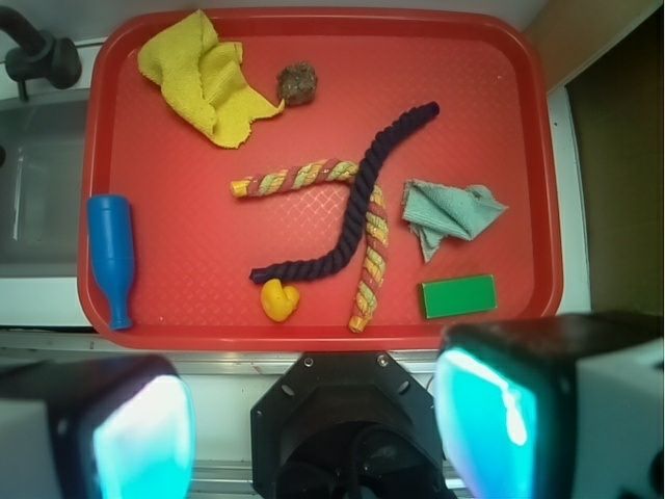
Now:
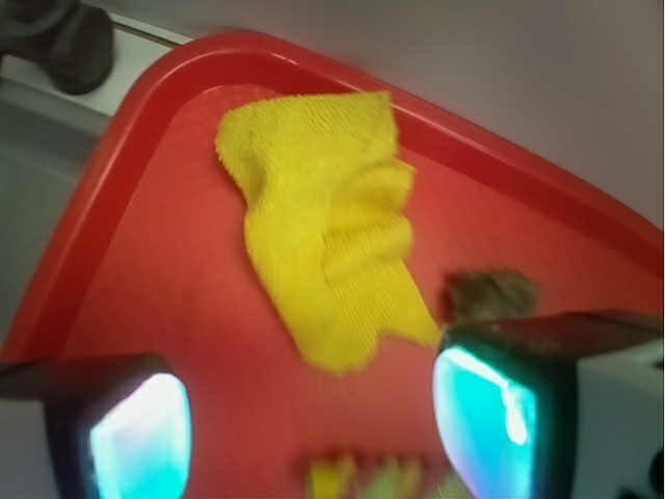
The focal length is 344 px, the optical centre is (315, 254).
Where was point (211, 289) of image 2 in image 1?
[164, 137]
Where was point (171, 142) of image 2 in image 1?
[122, 84]
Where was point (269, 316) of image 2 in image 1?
[195, 138]
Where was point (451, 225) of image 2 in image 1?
[271, 61]
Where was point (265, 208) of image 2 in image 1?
[166, 80]
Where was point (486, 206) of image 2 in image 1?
[287, 45]
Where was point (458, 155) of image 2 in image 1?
[258, 26]
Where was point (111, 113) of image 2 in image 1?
[89, 86]
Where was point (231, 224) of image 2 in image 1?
[162, 106]
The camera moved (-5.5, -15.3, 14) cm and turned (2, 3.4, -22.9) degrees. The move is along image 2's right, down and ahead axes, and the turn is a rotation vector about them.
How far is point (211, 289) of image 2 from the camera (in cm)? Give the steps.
In image 1: (164, 137)
Lens distortion: small
Without the rotation = (164, 137) rotated by (-2, -3.4, 22.9) degrees = (198, 94)
Parallax in y = 94 - 289 = -195 px
Pixels from centre = 94 - 254 = -160 px
Depth = (focal length * move down - pixels from centre * move ahead) / parallax = (344 * (-15.3) - (-160) * 14) / (-195) = (-5263.2 - (-2240)) / (-195) = -3023.2 / (-195) = 15.5 cm
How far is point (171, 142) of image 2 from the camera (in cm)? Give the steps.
In image 1: (122, 84)
Lens distortion: too large to triangulate
Depth ~ 15.5 cm
